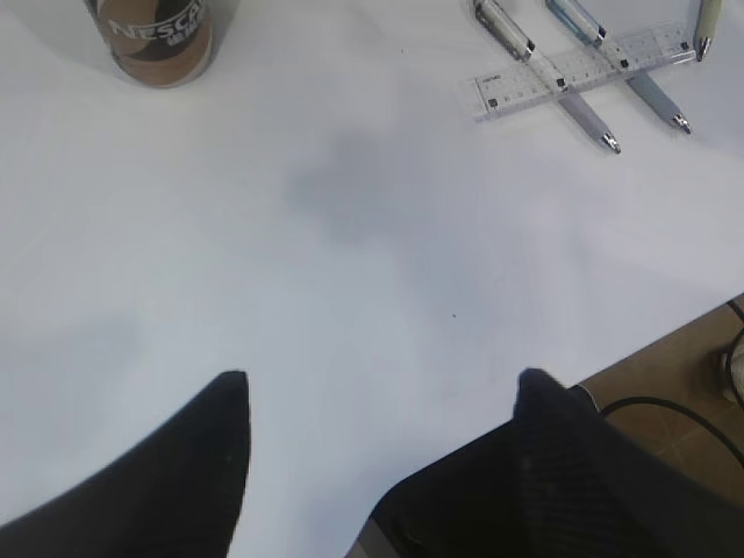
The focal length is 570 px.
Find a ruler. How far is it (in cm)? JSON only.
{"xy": [517, 87], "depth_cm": 37.4}
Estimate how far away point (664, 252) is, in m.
0.38
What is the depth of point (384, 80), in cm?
36.3
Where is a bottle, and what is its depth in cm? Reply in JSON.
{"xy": [158, 40], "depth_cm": 28.5}
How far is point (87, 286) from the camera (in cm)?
31.1
